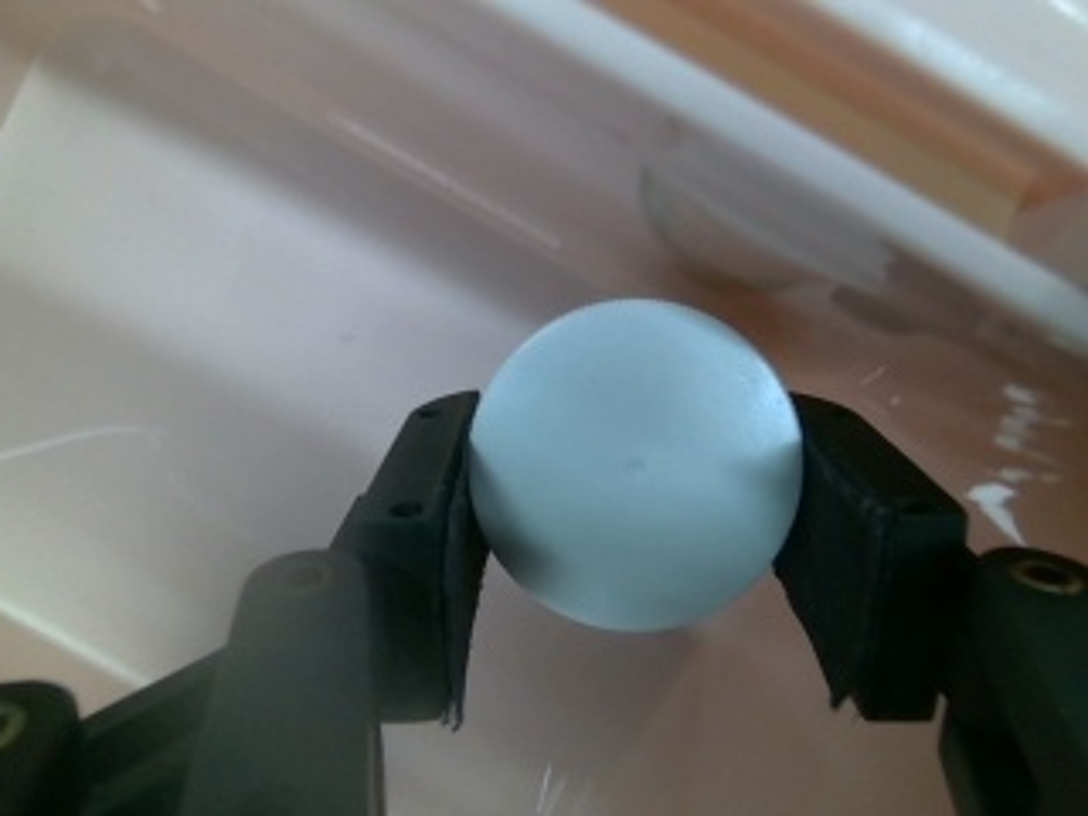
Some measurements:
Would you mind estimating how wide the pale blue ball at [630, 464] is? Around 39 mm, I'd say.
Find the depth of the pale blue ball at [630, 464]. About 86 mm.
